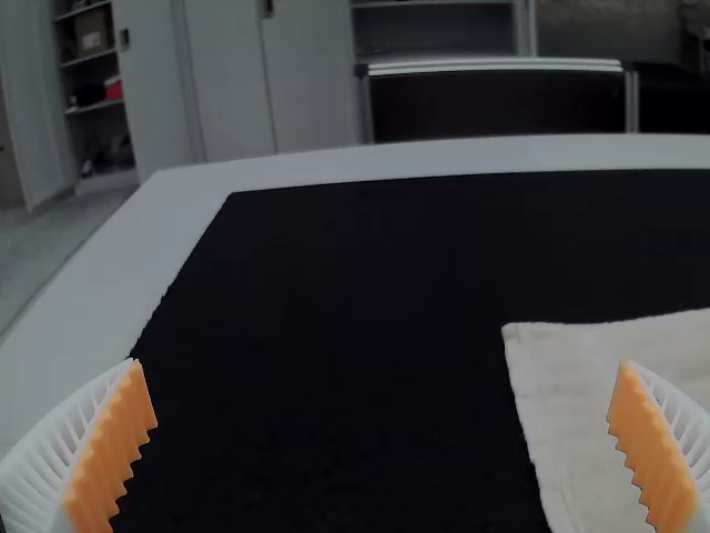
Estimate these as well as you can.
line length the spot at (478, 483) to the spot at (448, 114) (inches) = 55.3
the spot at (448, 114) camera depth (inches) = 64.1
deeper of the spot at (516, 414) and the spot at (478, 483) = spot at (516, 414)
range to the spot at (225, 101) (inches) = 138.3
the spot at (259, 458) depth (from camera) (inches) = 15.1
